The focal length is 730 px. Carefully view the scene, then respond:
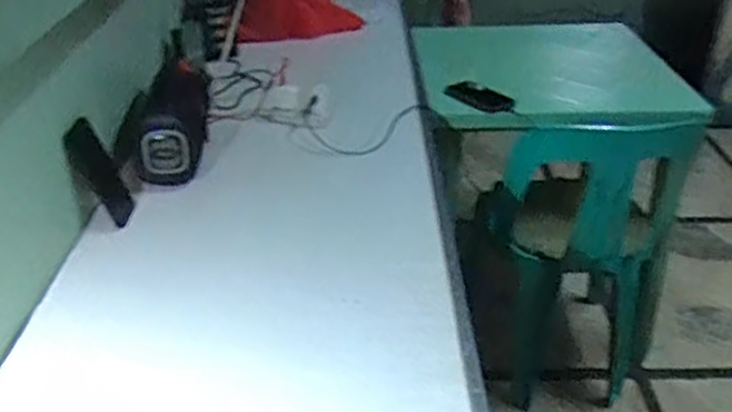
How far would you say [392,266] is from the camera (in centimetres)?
105.5

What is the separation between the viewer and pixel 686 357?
1.827m

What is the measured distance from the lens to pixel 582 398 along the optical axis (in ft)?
5.756

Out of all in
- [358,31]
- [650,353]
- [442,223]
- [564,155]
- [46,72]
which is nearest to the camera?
[46,72]

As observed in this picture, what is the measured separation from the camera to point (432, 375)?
0.870m

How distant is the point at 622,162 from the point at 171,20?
3.365 ft

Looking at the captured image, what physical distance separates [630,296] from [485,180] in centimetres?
44.7

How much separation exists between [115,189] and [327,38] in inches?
40.79

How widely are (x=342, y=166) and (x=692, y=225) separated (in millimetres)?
1447

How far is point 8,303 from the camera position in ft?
2.998

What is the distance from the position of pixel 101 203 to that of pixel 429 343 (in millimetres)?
570

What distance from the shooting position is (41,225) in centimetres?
100.3

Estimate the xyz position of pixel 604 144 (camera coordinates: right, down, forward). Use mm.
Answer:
(470, -122, 1436)

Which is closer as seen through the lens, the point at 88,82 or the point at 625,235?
the point at 88,82

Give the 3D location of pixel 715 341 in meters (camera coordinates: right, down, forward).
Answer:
(0.898, 0.347, 1.870)

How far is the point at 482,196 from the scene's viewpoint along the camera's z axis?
1.731 m

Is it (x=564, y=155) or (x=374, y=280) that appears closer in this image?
(x=374, y=280)

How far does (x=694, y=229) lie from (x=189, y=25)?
5.330 ft

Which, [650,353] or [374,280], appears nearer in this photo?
[374,280]

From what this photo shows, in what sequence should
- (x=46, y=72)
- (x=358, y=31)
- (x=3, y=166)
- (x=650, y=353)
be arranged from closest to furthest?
(x=3, y=166)
(x=46, y=72)
(x=650, y=353)
(x=358, y=31)

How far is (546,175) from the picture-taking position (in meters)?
1.849

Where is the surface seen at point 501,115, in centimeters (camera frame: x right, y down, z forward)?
(28.4, -19.0, 152.9)

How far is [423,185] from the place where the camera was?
4.073 feet
